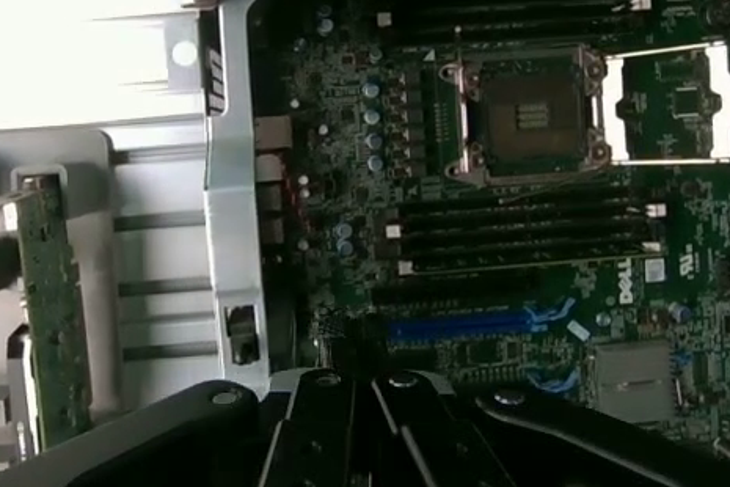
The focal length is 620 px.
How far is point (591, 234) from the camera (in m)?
0.354
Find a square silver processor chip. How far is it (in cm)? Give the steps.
Position in the image: (630, 371)
Endpoints: (595, 385), (671, 380)
Apparent span = sqrt((671 - 595)^2 + (385 - 380)^2) = 76 px
Physical span: about 4.4 cm
Depth = focal length * physical span / apparent span = 620 * 4.4 / 76 = 35.9 cm
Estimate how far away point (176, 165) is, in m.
0.368
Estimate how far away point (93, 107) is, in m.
0.368
